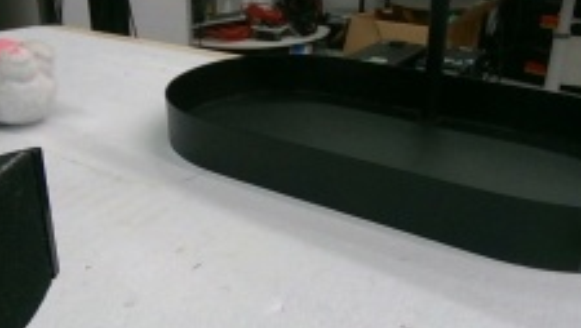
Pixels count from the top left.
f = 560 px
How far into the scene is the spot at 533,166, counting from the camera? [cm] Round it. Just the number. 32
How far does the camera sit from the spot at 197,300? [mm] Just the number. 209
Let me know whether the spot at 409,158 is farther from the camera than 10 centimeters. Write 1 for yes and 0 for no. 1
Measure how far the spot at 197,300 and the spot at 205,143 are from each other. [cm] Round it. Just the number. 12
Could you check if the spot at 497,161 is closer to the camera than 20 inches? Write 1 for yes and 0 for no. 1
